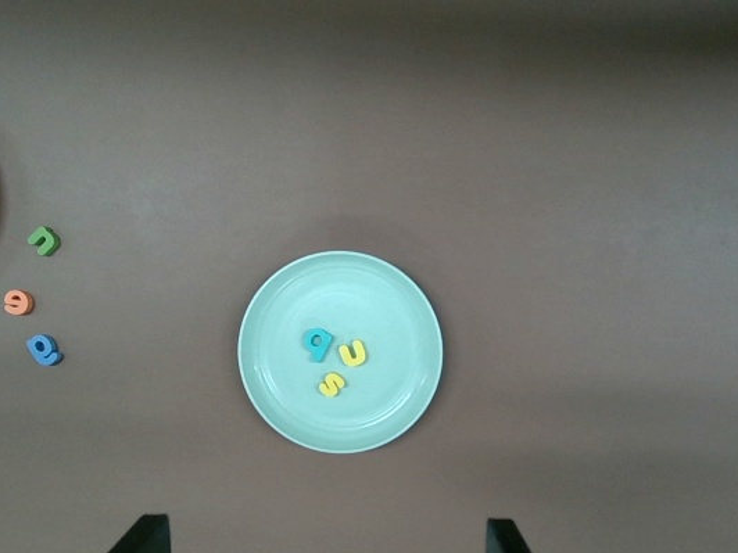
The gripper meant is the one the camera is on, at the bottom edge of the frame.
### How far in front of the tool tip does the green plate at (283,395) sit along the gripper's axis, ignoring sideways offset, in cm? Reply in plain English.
37.8 cm more.

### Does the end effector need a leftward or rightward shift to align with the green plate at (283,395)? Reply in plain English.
Left, I think.

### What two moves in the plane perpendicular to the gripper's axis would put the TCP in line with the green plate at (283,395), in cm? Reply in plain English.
You'd move 7.1 cm left and 4.6 cm down.

